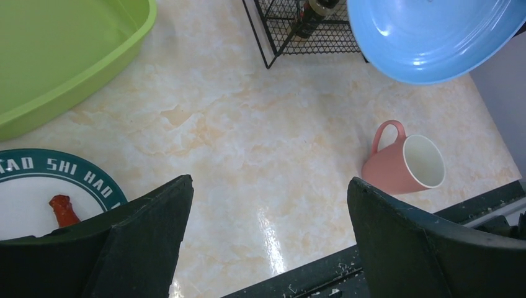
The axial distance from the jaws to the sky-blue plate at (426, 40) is 17.4 cm.
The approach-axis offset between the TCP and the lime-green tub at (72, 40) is 25.4 cm.
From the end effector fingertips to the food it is 25.4 cm.
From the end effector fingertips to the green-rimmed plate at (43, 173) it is 27.9 cm.
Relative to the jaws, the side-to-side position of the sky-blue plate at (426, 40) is 15.9 cm to the right.
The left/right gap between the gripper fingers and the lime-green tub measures 25.9 cm to the left.
